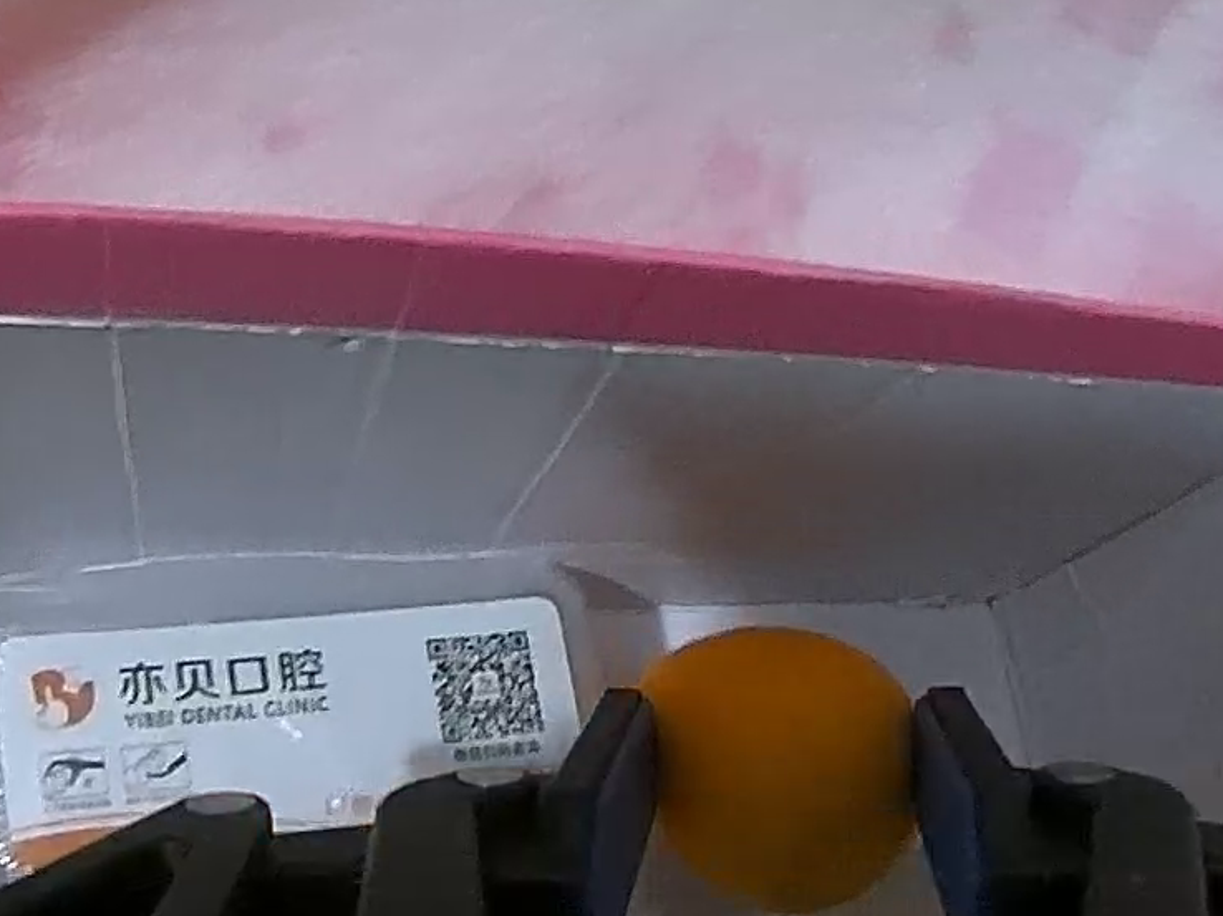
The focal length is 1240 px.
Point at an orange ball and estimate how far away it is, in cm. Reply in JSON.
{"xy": [783, 732], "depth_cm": 14.7}
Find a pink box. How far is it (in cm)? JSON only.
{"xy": [1124, 545], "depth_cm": 17.1}
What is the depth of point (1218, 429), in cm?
14.1
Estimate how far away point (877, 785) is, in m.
0.148
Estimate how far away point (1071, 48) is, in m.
0.121
